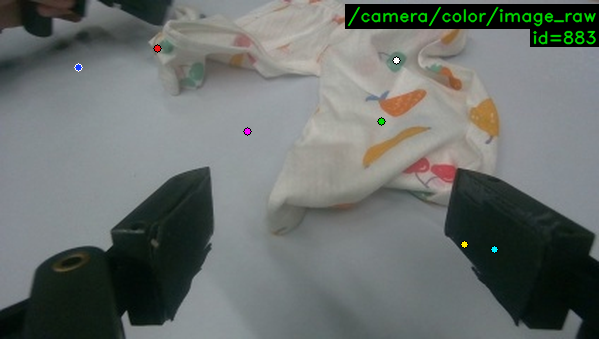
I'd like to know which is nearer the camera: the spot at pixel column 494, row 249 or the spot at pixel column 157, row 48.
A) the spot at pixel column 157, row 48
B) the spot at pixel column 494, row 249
B)
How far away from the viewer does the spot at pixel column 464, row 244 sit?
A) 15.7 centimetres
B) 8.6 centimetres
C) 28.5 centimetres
B)
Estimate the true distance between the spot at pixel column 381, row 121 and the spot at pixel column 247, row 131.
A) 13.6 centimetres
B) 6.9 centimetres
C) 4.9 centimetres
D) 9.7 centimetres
D)
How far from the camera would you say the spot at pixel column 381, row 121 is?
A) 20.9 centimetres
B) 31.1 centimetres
A)
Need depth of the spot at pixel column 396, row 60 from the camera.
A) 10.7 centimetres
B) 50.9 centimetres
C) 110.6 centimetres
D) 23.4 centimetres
D)
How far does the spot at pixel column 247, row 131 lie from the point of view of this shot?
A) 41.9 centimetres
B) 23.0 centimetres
B)
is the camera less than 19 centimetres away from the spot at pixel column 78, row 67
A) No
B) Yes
A)
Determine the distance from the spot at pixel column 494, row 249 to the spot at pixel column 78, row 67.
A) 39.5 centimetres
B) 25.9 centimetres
A)
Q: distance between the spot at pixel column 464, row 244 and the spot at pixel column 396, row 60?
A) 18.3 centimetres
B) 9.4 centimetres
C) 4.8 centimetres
A)
